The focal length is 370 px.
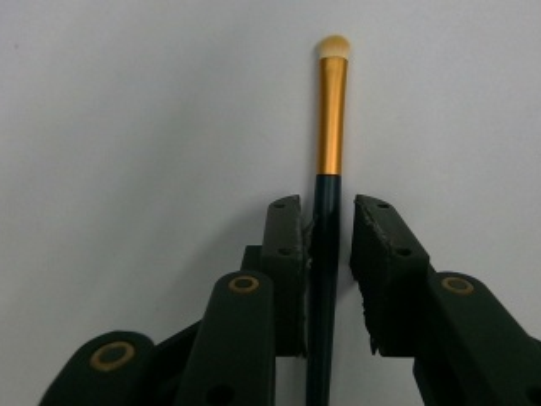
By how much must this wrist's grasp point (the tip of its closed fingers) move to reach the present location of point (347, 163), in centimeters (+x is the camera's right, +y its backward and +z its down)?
(0.7, -0.2, -2.0)

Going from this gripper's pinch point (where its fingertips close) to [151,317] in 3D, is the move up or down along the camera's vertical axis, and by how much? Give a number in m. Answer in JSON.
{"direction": "down", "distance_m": 0.028}

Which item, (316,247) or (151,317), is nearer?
(316,247)

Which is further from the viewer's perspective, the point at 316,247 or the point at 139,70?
the point at 139,70

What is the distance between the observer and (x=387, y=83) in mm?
115

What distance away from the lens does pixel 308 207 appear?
11.3cm

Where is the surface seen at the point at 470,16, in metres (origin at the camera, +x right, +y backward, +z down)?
(0.065, -0.115, -0.061)

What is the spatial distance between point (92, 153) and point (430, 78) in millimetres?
110

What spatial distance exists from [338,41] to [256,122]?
36 millimetres

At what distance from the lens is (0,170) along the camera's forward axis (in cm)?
12.0

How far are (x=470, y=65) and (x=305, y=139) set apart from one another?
0.059 meters

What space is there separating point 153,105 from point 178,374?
0.275ft

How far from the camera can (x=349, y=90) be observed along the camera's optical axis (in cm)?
11.5

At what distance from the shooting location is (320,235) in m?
0.094

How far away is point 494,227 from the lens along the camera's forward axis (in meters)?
0.111

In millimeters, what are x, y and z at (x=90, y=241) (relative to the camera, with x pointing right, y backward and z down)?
(-55, -117, 12)

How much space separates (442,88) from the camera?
11.4cm

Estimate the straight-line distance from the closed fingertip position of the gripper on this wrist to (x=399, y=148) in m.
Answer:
0.034

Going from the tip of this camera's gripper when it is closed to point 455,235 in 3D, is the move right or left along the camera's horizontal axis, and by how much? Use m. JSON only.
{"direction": "right", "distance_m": 0.041}

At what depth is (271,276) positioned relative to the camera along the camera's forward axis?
0.071m

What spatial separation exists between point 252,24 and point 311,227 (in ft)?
0.230

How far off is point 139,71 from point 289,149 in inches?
2.12

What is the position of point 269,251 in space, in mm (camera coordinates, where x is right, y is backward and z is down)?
(0, -73, 9)

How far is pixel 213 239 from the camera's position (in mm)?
115

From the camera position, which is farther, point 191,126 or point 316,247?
point 191,126
